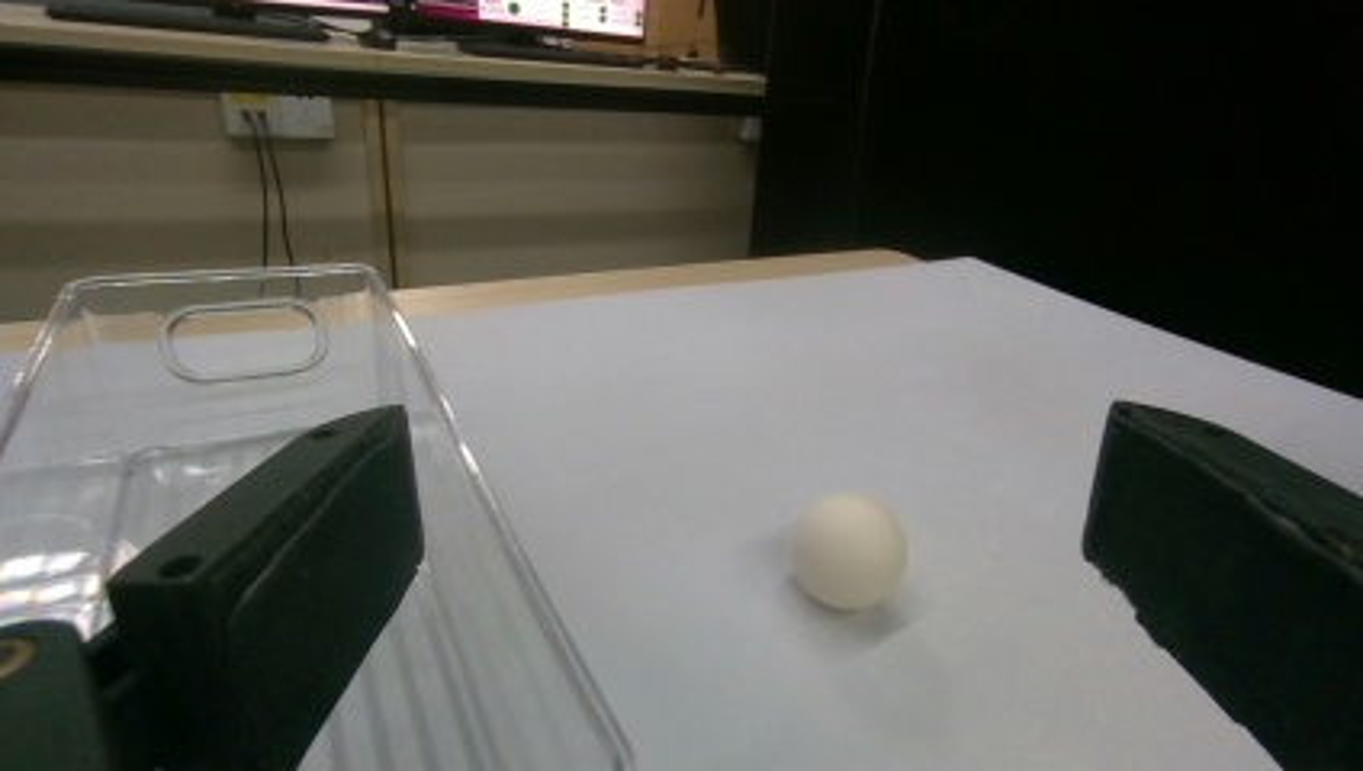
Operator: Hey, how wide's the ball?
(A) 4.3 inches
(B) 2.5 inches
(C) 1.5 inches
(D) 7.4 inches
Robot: C
